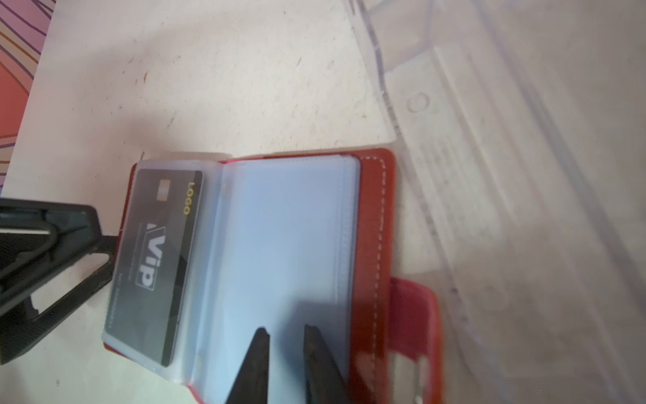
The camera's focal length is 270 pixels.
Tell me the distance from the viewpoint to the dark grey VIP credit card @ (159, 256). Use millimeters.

It's about 128 mm away.

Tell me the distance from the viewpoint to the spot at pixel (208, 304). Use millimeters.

It's about 119 mm away.

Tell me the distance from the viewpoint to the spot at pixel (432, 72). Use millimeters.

It's about 102 mm away.

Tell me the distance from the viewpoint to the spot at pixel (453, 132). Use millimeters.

It's about 96 mm away.

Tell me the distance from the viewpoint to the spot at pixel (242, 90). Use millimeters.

It's about 140 mm away.

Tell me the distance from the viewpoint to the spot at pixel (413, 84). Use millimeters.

It's about 104 mm away.

